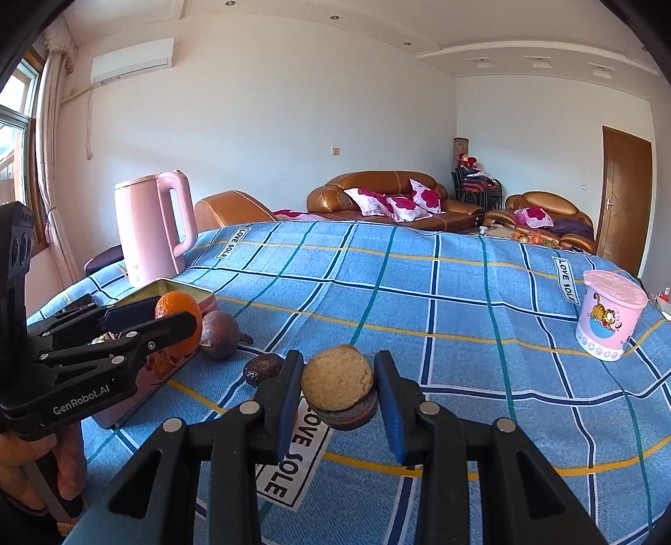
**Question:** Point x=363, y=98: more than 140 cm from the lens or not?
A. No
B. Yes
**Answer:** B

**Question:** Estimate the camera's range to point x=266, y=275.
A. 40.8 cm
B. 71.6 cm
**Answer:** A

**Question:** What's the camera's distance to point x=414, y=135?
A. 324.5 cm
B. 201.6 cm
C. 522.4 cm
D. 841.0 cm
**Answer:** A

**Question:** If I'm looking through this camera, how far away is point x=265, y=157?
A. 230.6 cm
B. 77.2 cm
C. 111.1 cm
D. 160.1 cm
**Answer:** A

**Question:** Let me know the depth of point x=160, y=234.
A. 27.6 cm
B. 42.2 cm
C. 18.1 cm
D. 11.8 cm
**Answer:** B

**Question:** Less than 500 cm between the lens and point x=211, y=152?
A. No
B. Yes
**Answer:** B

